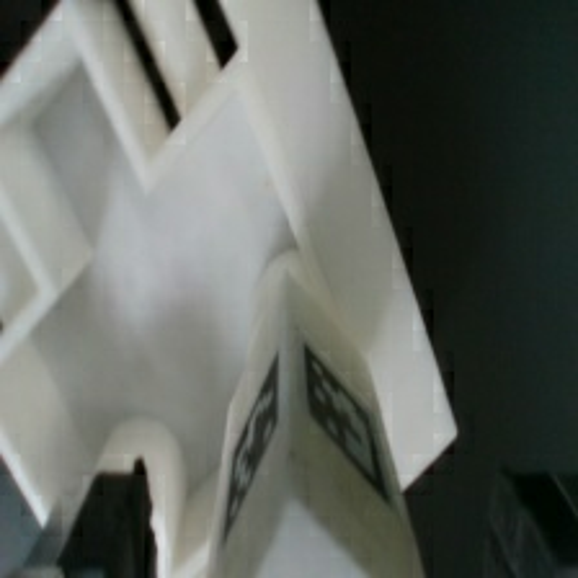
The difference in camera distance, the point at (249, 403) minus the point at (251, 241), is -1.9 inches.
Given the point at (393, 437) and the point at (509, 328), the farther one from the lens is the point at (509, 328).
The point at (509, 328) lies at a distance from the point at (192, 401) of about 5.4 inches.
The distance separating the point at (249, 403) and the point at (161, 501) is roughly 2.5 inches.
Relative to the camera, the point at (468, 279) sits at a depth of 6.7 inches.
